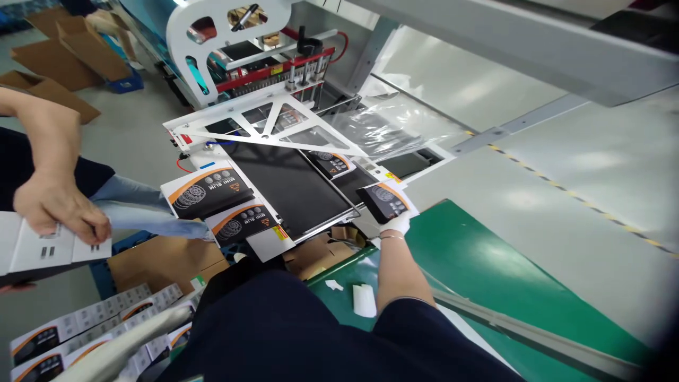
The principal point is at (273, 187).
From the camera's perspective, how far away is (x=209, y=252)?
1.292 m

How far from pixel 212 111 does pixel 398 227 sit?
0.919m

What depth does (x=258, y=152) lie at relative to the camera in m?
0.765

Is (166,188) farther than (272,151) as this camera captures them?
No

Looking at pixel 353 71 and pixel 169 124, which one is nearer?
pixel 169 124

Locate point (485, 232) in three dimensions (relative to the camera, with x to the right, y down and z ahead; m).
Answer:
(0.887, 0.249, 0.691)

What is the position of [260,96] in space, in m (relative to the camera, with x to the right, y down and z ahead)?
(-0.064, -0.543, 0.743)

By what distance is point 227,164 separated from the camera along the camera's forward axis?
723mm

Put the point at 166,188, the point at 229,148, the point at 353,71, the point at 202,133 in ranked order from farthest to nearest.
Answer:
the point at 353,71 > the point at 229,148 > the point at 202,133 > the point at 166,188

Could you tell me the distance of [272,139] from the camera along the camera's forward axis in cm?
66.4

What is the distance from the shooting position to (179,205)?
35.7cm

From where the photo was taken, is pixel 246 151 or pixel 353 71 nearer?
pixel 246 151

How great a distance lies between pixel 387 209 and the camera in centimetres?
53.6

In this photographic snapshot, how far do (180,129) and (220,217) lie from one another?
21.94 inches

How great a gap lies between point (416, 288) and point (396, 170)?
2.897 ft

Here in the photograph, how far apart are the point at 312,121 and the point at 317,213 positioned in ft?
1.651

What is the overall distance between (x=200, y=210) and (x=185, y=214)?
3.0cm

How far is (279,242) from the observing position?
1.955 ft

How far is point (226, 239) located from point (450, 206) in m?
0.935

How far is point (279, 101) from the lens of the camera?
73.8 cm

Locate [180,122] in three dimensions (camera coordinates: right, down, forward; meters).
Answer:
(-0.401, -0.373, 0.704)

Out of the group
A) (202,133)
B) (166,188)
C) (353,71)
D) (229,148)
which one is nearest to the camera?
(166,188)

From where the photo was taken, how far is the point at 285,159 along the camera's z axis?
2.402 feet
